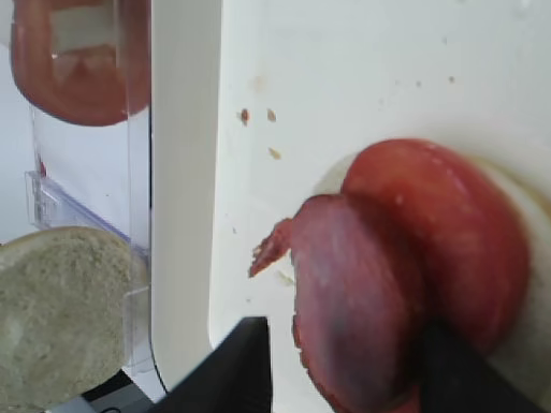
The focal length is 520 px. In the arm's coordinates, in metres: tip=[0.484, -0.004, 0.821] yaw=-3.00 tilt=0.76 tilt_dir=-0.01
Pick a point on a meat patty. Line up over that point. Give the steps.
Meat patty: pixel (350, 307)
Going straight down, the gripper lands at: (353, 354)
Gap right in the image ≈ -0.001 m
Gap up in the image ≈ 0.011 m
Image right, in the arm's axes = (cos(yaw), sin(yaw)) = (cos(-3.00), sin(-3.00)) = (-0.990, -0.141)
Image up, in the arm's axes = (-sin(yaw), cos(yaw)) = (0.141, -0.990)
Move = gap right · image right + gap up · image up = -0.001 · (-0.990, -0.141) + 0.011 · (0.141, -0.990) = (0.003, -0.011) m
Goal = tip + move = (0.484, -0.004) + (0.003, -0.011) = (0.487, -0.015) m
Length of the move = √(0.003² + (-0.011)²) = 0.011 m
Lined up before the move (within 0.02 m)? 0.011 < 0.02, so yes
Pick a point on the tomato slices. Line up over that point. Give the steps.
Tomato slices: pixel (467, 242)
Going straight down, the gripper lands at: (353, 354)
Gap right in the image ≈ 0.016 m
Gap up in the image ≈ 0.026 m
Image right, in the arm's axes = (cos(yaw), sin(yaw)) = (cos(-3.00), sin(-3.00)) = (-0.990, -0.141)
Image up, in the arm's axes = (-sin(yaw), cos(yaw)) = (0.141, -0.990)
Move = gap right · image right + gap up · image up = 0.016 · (-0.990, -0.141) + 0.026 · (0.141, -0.990) = (-0.012, -0.028) m
Goal = tip + move = (0.484, -0.004) + (-0.012, -0.028) = (0.472, -0.032) m
Length of the move = √((-0.012)² + (-0.028)²) = 0.030 m
Lined up before the move (within 0.02 m)? 0.030 ≥ 0.02, so no
